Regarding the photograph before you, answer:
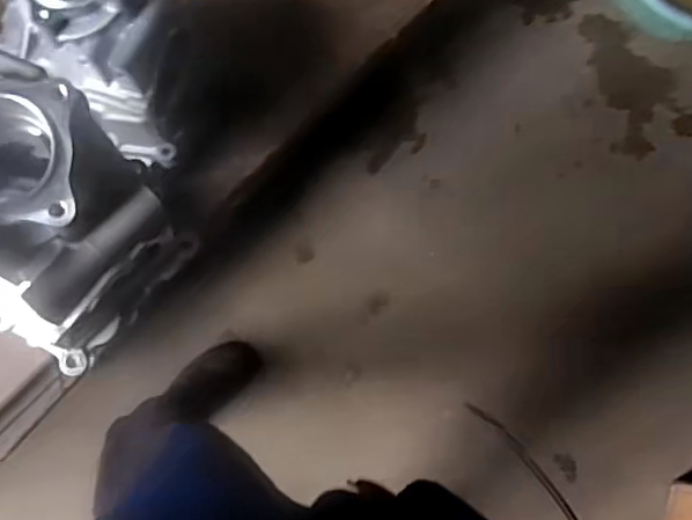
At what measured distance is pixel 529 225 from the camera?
59.06 inches

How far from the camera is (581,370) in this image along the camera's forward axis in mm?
1517

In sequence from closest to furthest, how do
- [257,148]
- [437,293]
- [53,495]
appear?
[257,148]
[53,495]
[437,293]

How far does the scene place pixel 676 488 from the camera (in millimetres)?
1359

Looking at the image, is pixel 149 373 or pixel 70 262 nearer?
pixel 70 262

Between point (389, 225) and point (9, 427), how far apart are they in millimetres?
789

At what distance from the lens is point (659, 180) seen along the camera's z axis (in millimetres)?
1510

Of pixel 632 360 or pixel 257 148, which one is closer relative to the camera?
pixel 257 148

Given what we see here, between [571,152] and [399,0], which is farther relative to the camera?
[571,152]

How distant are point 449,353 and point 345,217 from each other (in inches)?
12.93

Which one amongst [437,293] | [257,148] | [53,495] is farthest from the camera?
[437,293]

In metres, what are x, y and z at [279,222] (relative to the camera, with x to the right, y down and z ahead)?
(-0.126, -0.066, 1.344)

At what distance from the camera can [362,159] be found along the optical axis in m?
1.41

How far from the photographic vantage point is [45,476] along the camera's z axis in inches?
49.18

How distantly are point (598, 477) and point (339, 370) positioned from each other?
0.56 m

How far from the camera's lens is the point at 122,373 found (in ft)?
4.19

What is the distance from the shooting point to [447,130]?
4.791 feet

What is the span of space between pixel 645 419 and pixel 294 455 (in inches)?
27.11

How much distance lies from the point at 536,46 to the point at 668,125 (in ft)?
0.98

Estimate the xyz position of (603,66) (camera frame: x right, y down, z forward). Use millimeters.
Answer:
(503, -379, 1536)

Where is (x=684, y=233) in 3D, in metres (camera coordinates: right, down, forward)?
(0.633, -0.045, 1.458)

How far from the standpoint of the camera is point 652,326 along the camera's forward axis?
1470 mm

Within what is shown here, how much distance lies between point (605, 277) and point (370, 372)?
511 mm
